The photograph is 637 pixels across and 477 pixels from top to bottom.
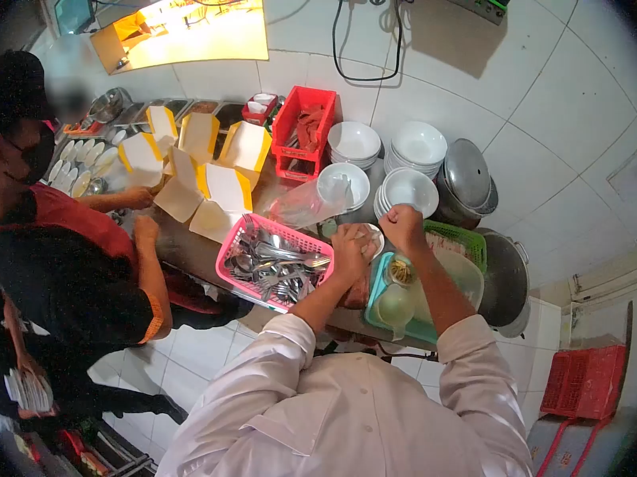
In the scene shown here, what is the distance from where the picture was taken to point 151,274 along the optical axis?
0.491 meters

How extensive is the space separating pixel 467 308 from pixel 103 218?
2.649 feet

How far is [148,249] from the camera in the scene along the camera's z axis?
531mm

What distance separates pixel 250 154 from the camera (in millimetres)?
741

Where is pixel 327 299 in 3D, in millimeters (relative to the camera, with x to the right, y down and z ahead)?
(18, 123, 483)

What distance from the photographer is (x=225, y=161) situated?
2.527ft

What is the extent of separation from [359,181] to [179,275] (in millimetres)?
706

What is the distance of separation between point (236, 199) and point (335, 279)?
0.370 m

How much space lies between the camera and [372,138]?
75.4 centimetres

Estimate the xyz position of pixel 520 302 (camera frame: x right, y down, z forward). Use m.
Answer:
(0.836, 0.264, 0.732)

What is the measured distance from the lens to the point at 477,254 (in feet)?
2.249

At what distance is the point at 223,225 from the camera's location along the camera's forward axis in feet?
2.495

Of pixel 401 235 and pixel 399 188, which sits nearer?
pixel 401 235

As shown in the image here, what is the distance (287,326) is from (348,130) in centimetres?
65.1

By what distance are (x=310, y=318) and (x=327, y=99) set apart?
61.2cm

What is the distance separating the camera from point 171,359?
1.251 metres

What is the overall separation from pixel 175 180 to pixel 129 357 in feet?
4.566

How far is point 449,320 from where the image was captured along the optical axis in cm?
36.2

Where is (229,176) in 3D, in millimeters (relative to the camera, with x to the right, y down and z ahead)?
(-237, -166, 613)
